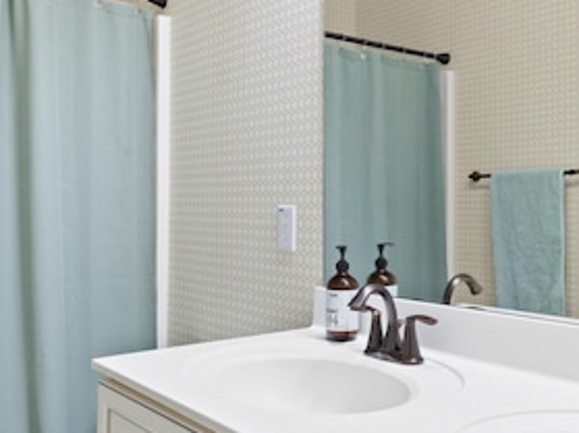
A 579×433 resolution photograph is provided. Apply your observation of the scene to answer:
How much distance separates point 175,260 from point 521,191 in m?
1.26

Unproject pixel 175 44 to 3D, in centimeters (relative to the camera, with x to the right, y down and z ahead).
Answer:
(-35, -54, 217)

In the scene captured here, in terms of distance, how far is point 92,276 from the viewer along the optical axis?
2.08 meters

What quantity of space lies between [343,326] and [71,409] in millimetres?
1021

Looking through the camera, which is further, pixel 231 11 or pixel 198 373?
pixel 231 11

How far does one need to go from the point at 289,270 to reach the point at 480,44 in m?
0.71

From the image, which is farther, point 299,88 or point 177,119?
point 177,119

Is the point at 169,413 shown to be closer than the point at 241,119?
Yes

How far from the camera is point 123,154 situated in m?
2.14

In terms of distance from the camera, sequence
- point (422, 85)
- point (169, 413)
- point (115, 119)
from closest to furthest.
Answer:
point (169, 413)
point (422, 85)
point (115, 119)

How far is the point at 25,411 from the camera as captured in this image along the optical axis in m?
2.01

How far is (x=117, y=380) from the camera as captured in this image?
1.27 m

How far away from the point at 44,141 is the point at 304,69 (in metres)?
0.84

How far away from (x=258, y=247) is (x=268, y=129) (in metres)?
0.31

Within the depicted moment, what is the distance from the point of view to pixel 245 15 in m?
1.81

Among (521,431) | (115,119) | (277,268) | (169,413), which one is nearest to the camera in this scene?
(521,431)

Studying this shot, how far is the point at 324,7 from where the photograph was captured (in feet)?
5.11

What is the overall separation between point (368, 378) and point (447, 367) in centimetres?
15

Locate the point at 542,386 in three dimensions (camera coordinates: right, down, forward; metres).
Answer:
(0.41, 0.27, 1.06)

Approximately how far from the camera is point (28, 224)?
2.00 metres

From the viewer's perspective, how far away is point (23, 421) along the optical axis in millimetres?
2001

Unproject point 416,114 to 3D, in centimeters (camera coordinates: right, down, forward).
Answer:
(27, -21, 139)

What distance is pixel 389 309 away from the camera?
4.28ft
